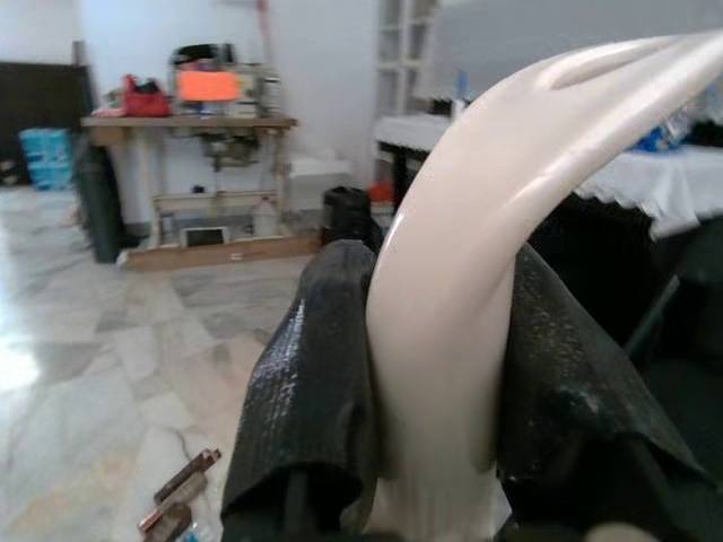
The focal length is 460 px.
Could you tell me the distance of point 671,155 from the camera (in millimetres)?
1039

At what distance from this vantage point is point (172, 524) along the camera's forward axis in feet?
2.959

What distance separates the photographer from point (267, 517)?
0.078 metres

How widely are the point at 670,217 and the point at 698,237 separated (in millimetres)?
75

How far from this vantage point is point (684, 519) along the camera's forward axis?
7.3 centimetres

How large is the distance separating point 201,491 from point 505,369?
112.7cm

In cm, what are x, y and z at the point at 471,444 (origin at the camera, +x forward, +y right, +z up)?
(6.6, 1.6, -2.6)

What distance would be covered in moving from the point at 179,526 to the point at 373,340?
1.046 meters

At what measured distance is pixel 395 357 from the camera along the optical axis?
0.201 feet

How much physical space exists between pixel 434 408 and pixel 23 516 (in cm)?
124.5

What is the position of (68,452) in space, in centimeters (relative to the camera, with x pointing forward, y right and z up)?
(111.2, -71.4, -46.0)

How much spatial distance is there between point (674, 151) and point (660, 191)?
0.177 metres

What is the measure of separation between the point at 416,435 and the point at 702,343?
1035 millimetres

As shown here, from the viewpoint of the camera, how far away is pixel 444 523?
0.230 ft

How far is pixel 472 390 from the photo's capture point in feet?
0.206

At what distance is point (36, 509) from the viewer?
964 mm

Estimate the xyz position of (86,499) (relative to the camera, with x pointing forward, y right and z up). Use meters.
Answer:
(0.988, -0.595, -0.512)

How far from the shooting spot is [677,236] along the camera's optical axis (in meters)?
0.973
